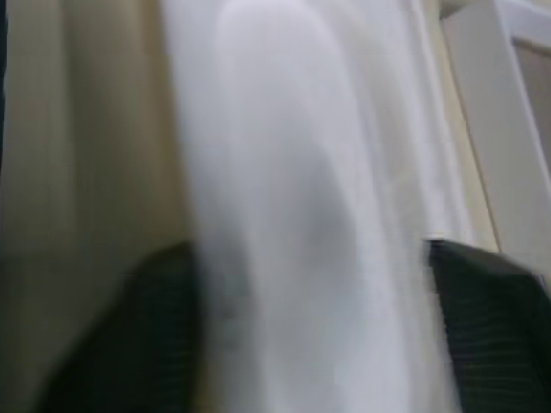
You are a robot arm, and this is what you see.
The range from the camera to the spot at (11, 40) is 100 millimeters.
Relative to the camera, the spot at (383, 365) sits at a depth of 135 millimeters.
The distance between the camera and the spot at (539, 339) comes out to 69 millimeters.
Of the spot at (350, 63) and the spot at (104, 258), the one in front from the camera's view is the spot at (104, 258).
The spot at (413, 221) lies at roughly 159 millimeters from the camera.
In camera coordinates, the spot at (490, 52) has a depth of 191 millimeters.
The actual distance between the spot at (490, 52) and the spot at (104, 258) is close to 156 millimeters.
